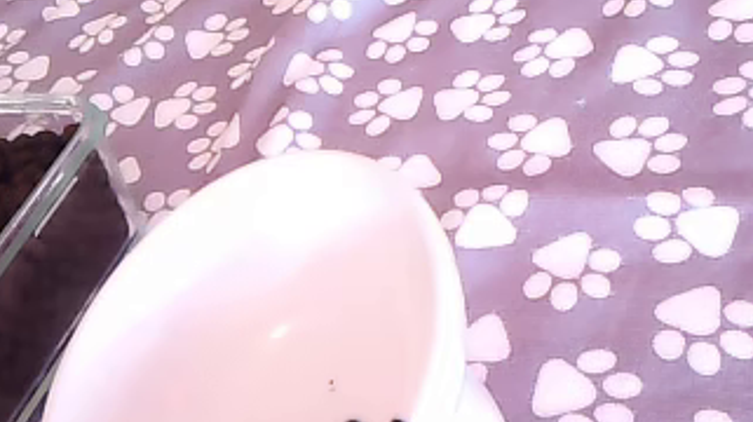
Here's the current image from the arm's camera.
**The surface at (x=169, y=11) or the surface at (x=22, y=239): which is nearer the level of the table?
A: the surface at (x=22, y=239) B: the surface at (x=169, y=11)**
B

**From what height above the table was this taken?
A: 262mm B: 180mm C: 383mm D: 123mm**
A

